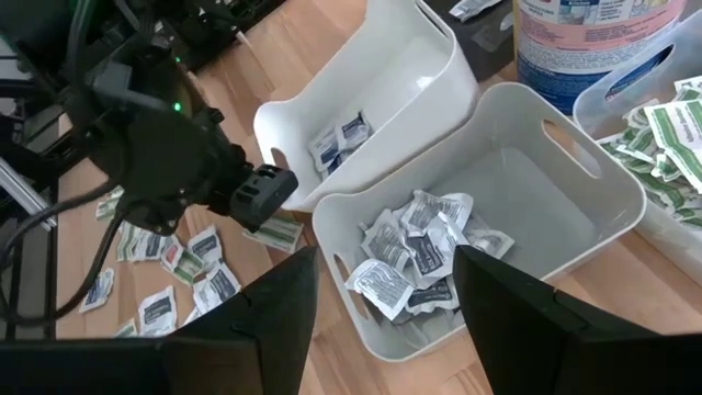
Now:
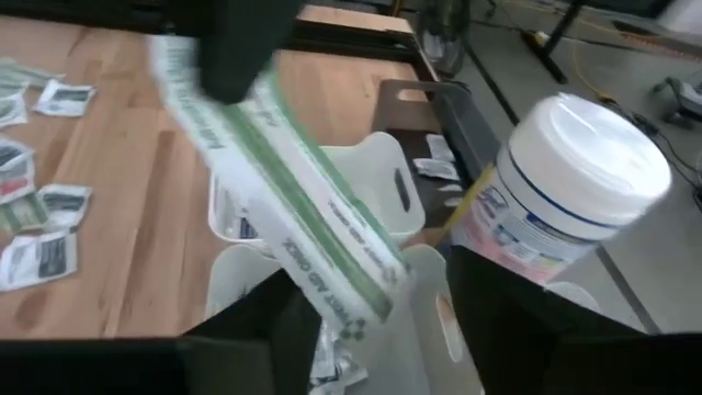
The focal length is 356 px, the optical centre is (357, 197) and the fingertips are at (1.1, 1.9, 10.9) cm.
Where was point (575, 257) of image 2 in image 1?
out of view
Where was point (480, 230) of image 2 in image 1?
[545, 24]
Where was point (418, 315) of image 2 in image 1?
[530, 152]
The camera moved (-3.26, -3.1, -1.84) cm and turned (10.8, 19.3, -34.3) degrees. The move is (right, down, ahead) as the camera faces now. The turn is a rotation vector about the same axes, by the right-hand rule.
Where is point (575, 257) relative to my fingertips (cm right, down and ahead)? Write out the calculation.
In image 1: out of view, so can't triangulate
Estimated depth ≈ 27.8 cm
Right of the camera = (x - centre x) × depth / focal length = (575 - 357) × 27.8 / 356 = 17.0 cm
Down from the camera = (y - centre y) × depth / focal length = (257 - 197) × 27.8 / 356 = 4.7 cm
From the fingertips = (right, down, depth) - fingertips = (17.0, 4.7, 27.8) - (1.1, 1.9, 10.9) = (15.9, 2.8, 16.9) cm
Would the fingertips close on that exact spot? no
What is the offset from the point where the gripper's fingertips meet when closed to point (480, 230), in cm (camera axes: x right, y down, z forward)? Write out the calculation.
In image 1: (545, 24)
Lens distortion: small
With the camera's turn undone = (545, 24) rotated by (-10.8, -19.3, 34.3) degrees = (446, 193)
Parallax in y = 193 - 230 = -37 px
Pixels from centre = 193 - 197 = -4 px
Depth = (focal length × move down - pixels from centre × move ahead) / parallax = (356 × (-3.1) - (-4) × (-1.84)) / (-37) = (-1103.6 - 7.36) / (-37) = -1110.96 / (-37) = 30.0 cm
Right of the camera = (x - centre x) × depth / focal length = (480 - 357) × 30.0 / 356 = 10.4 cm
Down from the camera = (y - centre y) × depth / focal length = (230 - 197) × 30.0 / 356 = 2.8 cm
From the fingertips = (right, down, depth) - fingertips = (10.4, 2.8, 30.0) - (1.1, 1.9, 10.9) = (9.3, 0.9, 19.1) cm
Would the fingertips close on that exact spot? no
